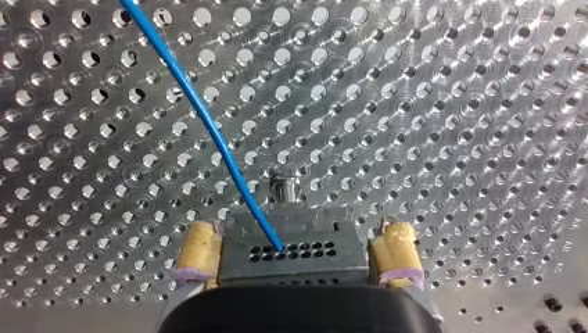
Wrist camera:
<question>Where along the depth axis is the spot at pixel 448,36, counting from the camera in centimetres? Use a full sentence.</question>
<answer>Along the camera's viewing axis, the spot at pixel 448,36 is 22.3cm out.</answer>
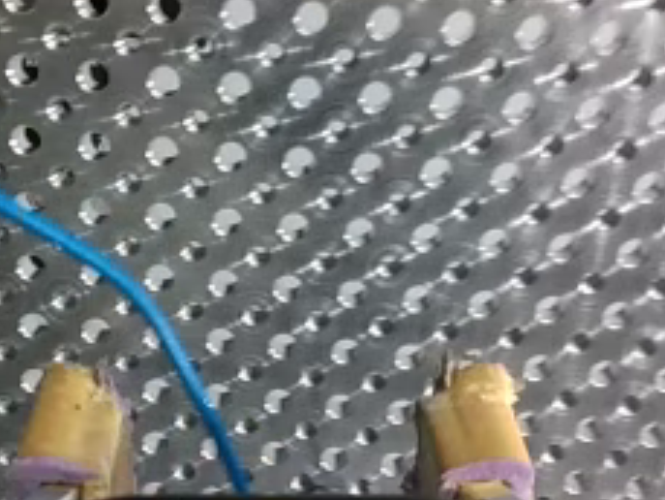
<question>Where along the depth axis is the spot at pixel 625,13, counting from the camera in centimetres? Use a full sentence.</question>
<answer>Along the camera's viewing axis, the spot at pixel 625,13 is 24.0cm out.</answer>
